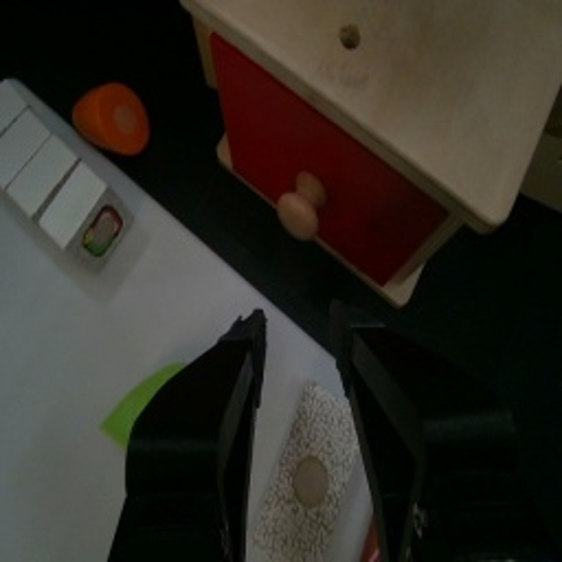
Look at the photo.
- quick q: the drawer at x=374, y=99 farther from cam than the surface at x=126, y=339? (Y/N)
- N.
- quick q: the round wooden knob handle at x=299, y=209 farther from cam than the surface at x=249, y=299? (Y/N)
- N.
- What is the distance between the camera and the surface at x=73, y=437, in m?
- Approx. 0.179 meters.
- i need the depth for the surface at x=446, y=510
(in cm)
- Approx. 6.8 centimeters.
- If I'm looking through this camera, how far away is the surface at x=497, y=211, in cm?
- Approx. 10.0 centimeters.
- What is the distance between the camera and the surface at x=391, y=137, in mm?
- Approx. 104 millimeters.
